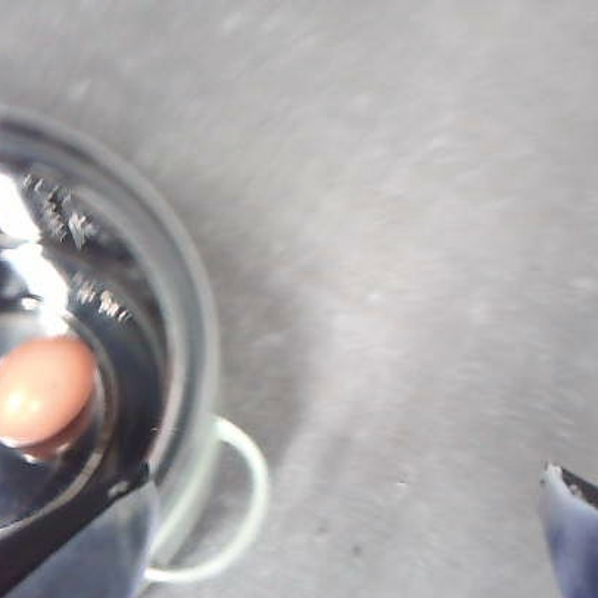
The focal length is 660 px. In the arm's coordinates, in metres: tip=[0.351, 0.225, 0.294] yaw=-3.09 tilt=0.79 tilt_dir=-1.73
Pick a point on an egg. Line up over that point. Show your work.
Egg: pixel (36, 391)
Where the gripper would land: (246, 579)
Gap right in the image ≈ -0.122 m
Gap up in the image ≈ 0.091 m
Image right, in the arm's axes = (cos(yaw), sin(yaw)) = (cos(-3.09), sin(-3.09)) = (-0.999, -0.052)
Image up, in the arm's axes = (-sin(yaw), cos(yaw)) = (0.052, -0.999)
Move = gap right × image right + gap up × image up = -0.122 × (-0.999, -0.052) + 0.091 × (0.052, -0.999) = (0.127, -0.085) m
Target = tip + move = (0.351, 0.225) + (0.127, -0.085) = (0.478, 0.140) m
Length of the move = √(0.127² + (-0.085)²) = 0.153 m
Lined up before moving (within 0.02 m)? 0.153 ≥ 0.02, so no
